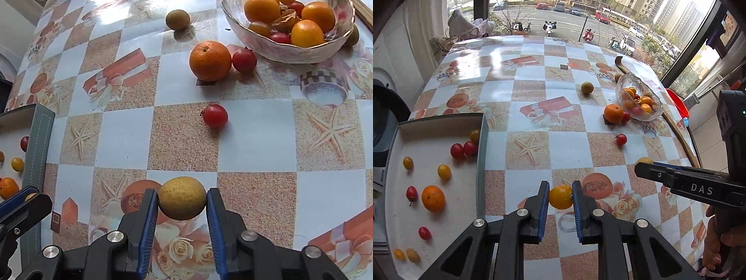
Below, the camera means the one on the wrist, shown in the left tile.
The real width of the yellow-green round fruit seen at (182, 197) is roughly 25mm.
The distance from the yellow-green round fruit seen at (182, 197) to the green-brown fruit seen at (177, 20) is 195mm.
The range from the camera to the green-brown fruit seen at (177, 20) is 214mm.
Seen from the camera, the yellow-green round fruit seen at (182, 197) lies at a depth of 110mm.
